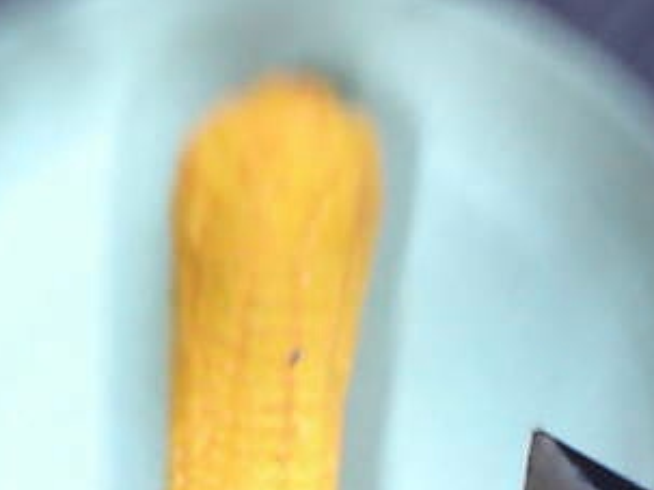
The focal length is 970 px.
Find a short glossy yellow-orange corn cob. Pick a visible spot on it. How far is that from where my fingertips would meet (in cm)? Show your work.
Where the fingertips would meet: at (240, 456), depth ≈ 13.4 cm
Short glossy yellow-orange corn cob: at (279, 175), depth ≈ 17.0 cm
Ahead = object depth - fingertip depth = 17.0 - 13.4 = 3.6 cm
Right of the fingertips ≈ 0.7 cm
Down from the fingertips ≈ -4.2 cm
Total distance = sqrt(ahead^2 + right^2 + down^2) = sqrt(3.6^2 + 0.7^2 + (-4.2)^2) = 5.6 cm
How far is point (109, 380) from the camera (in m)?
0.208
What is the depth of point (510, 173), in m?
0.200
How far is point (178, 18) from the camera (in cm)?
19.1
